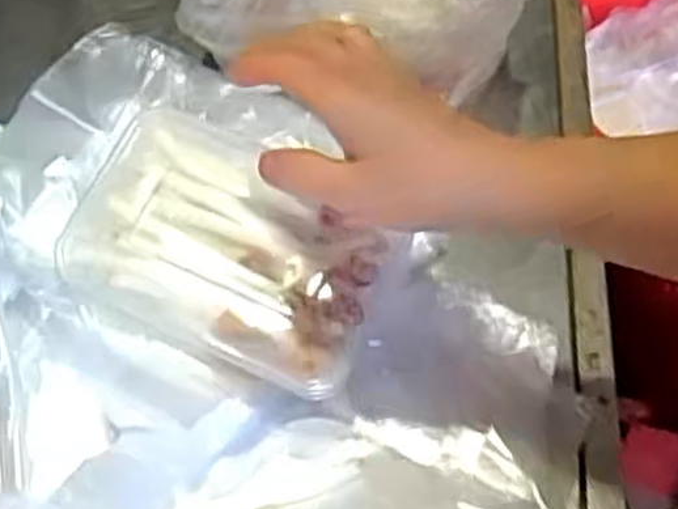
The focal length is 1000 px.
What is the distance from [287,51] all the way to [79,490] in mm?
230

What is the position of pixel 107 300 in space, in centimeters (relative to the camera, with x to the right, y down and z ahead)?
(-12.0, 2.4, 51.4)

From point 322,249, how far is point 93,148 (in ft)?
0.49

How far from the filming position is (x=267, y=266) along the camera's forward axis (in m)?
0.52

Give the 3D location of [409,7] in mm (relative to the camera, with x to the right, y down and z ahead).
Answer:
(40, -142, 567)

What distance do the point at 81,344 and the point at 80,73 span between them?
18.1 cm

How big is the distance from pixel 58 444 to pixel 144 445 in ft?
0.15

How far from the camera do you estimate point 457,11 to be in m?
0.56

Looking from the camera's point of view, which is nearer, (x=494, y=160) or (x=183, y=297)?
(x=494, y=160)

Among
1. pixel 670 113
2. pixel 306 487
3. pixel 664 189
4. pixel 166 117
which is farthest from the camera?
pixel 670 113

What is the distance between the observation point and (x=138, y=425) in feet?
1.66

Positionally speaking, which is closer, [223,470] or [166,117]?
[223,470]

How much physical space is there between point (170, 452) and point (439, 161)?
7.79 inches

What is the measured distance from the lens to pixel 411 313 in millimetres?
537

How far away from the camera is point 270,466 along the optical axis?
1.635 feet

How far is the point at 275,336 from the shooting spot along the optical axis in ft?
1.66

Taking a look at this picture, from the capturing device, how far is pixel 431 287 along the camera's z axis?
0.55m

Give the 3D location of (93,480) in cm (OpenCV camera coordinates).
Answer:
(-11.9, 10.8, 48.6)

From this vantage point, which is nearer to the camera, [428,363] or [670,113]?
[428,363]

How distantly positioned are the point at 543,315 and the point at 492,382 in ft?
0.16

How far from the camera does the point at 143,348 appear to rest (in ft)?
1.65

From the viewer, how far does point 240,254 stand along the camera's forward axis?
1.701ft

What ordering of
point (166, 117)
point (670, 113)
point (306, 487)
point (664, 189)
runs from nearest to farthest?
point (664, 189), point (306, 487), point (166, 117), point (670, 113)
